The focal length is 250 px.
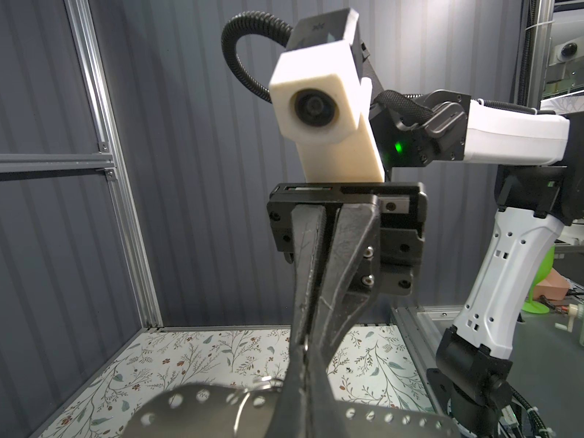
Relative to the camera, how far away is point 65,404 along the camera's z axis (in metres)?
0.526

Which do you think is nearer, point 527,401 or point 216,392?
point 216,392

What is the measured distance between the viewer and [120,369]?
0.592m

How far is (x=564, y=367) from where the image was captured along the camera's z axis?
1.492ft

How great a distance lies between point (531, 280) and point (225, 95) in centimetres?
67.7

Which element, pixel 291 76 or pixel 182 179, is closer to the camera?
pixel 291 76

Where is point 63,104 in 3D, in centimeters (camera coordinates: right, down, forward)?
(-50.1, -23.7, 56.8)

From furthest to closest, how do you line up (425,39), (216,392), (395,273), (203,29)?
(203,29) > (425,39) > (395,273) > (216,392)

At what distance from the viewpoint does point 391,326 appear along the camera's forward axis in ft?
2.054

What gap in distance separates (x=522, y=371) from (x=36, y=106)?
108.0 cm

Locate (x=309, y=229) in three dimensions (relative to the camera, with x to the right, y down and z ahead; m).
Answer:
(0.010, 0.006, 0.138)

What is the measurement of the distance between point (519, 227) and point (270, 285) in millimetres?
575

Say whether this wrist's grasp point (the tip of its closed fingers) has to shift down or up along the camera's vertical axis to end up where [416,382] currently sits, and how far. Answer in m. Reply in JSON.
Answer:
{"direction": "down", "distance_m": 0.248}

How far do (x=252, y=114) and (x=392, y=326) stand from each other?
616 millimetres

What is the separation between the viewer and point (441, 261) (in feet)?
2.149

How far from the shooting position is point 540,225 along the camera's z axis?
0.981 ft

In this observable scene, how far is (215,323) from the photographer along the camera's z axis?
775mm

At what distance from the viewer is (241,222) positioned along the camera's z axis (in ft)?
2.249

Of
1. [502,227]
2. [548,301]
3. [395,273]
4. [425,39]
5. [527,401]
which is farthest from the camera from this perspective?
[548,301]

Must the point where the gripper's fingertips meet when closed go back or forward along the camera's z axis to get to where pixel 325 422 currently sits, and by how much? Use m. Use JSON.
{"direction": "back", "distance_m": 0.033}

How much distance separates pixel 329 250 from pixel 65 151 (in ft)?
2.272

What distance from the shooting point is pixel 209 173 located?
66.5 centimetres

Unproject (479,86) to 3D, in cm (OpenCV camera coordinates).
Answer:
(43.7, -28.9, 55.0)

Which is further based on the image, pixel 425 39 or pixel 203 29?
pixel 203 29

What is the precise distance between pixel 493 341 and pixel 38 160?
82.6cm

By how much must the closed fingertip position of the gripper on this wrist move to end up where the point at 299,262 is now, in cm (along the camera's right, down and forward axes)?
(0.0, -3.0, 3.4)

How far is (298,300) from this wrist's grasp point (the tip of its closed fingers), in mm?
27
